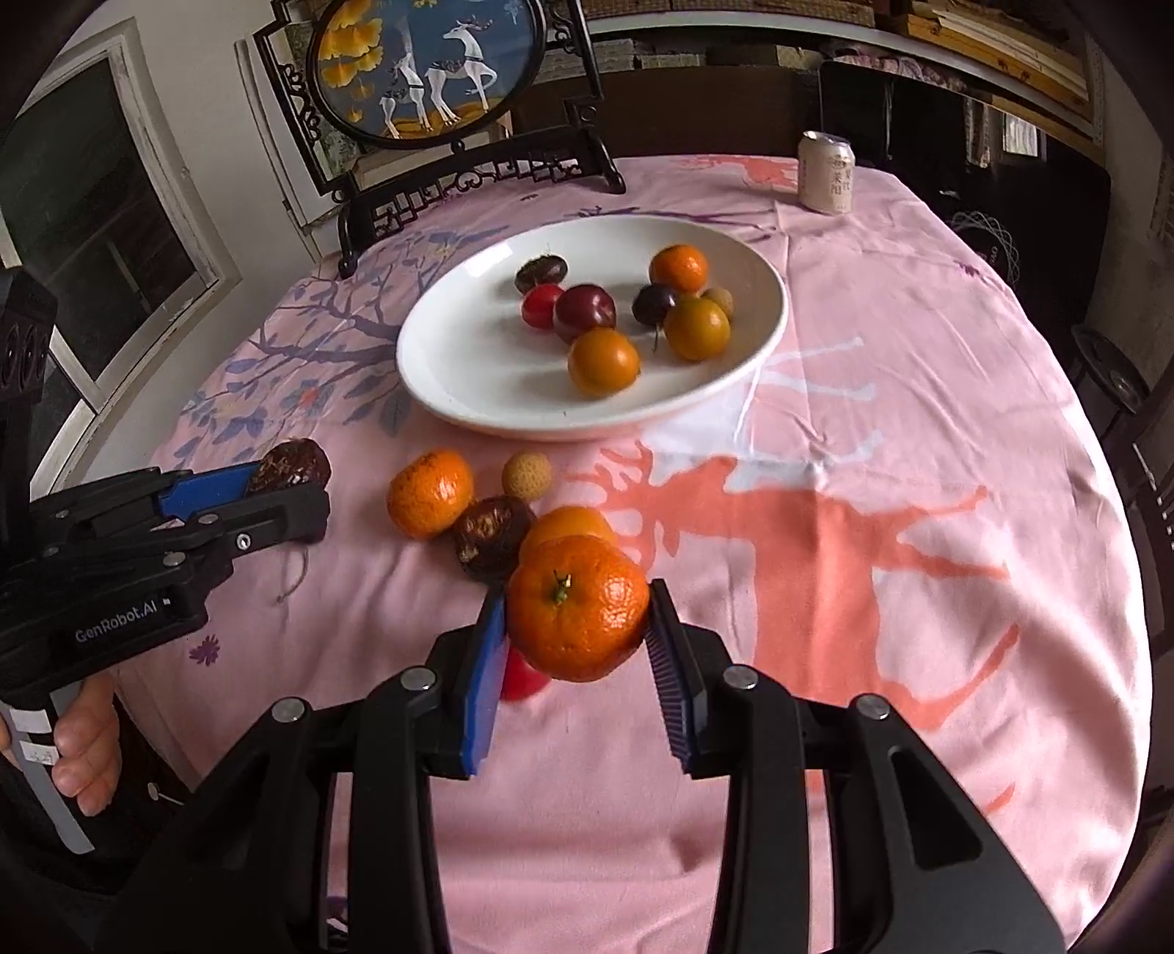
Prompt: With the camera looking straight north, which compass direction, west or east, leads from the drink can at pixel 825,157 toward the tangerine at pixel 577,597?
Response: west

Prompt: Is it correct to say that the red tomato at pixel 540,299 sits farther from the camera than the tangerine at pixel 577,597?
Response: yes

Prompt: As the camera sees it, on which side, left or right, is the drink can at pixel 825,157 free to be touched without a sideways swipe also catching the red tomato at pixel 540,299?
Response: right

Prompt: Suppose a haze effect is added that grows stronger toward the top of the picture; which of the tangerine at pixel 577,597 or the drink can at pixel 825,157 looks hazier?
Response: the drink can

